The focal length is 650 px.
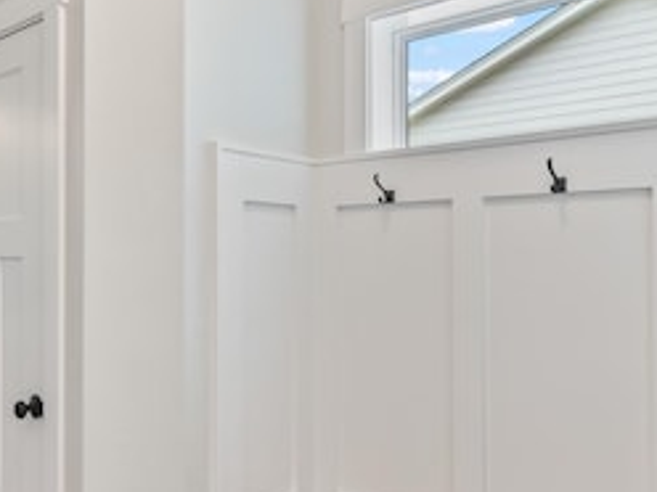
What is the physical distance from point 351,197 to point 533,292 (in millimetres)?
615

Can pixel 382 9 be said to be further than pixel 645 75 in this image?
Yes

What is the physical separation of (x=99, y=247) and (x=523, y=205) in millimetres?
1074

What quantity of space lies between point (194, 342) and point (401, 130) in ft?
2.96

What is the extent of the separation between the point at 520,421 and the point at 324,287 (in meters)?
0.70

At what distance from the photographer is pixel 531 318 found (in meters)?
1.63

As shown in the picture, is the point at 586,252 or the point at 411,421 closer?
the point at 586,252

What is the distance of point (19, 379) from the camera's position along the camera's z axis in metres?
1.86

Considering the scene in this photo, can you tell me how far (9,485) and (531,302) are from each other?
159 centimetres

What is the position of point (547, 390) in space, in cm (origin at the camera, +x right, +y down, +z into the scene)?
(53, 36, 161)

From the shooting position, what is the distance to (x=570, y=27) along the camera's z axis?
5.80ft

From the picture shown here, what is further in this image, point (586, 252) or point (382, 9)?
point (382, 9)

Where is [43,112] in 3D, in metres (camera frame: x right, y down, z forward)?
(-0.79, -0.36, 1.78)

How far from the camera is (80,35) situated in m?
1.68

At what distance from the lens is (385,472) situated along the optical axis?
1.88 m

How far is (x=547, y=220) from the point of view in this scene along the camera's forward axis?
1616mm

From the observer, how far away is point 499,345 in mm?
1684

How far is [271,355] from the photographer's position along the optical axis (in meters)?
1.91

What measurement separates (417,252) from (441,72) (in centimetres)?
56

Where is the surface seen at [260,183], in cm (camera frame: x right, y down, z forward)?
(-20, -17, 188)

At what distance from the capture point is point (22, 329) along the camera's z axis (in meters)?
1.86
